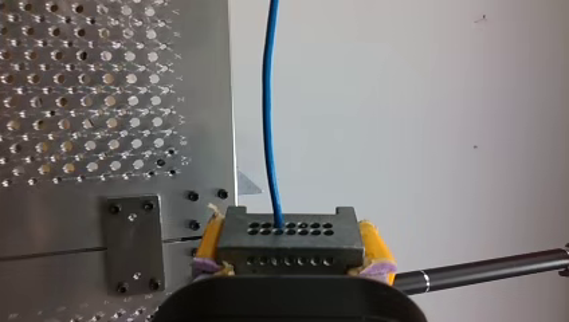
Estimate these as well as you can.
I want to know how far the point at (549, 93) is from the camera.
Answer:
4.5 feet
I want to know how far the point at (15, 74) is from the camera.
Answer:
1.1 feet
I want to know how far the point at (541, 240) is from the camera.
Answer:
4.8 feet
I want to know how far the point at (19, 196) is from the camera.
Answer:
1.2 feet
I want to know how far the point at (533, 44) is from the camera.
Answer:
4.3 feet
I want to know how far the point at (313, 32) is from the camera.
Answer:
3.6 feet
